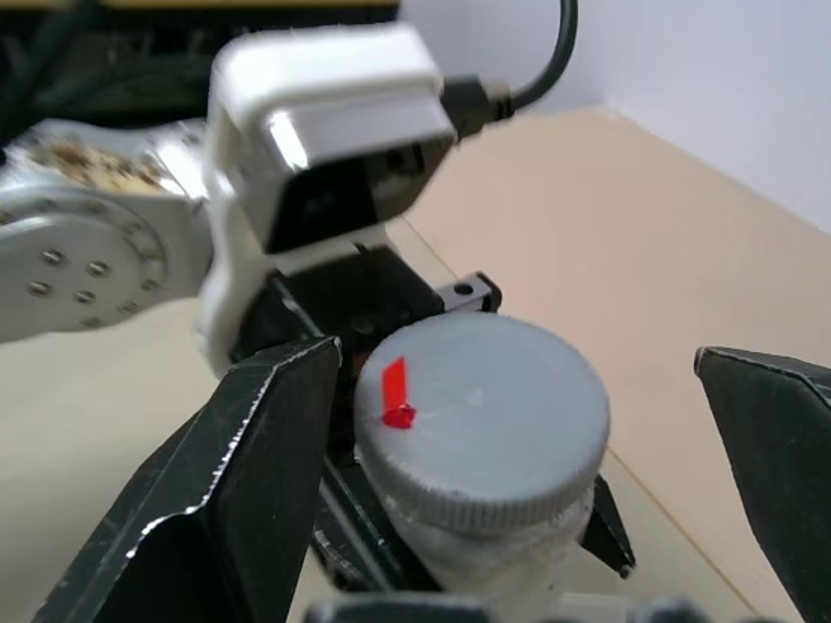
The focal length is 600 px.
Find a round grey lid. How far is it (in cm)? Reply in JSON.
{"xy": [483, 411], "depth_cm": 10.6}
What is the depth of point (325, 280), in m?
0.155
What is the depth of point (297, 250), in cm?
14.9
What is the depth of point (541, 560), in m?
0.107
